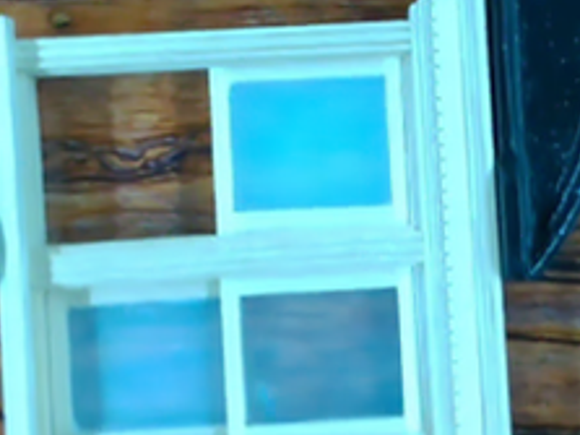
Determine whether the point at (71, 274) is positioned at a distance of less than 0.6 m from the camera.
yes

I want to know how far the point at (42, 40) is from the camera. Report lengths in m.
0.351 m

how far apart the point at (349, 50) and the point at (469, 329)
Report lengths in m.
0.091 m

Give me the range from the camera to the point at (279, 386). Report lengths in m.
0.364 m

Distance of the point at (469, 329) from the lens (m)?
0.346 m

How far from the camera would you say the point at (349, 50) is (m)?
0.353 m

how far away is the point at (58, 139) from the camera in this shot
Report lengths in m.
0.371 m

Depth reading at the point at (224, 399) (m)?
0.367 m

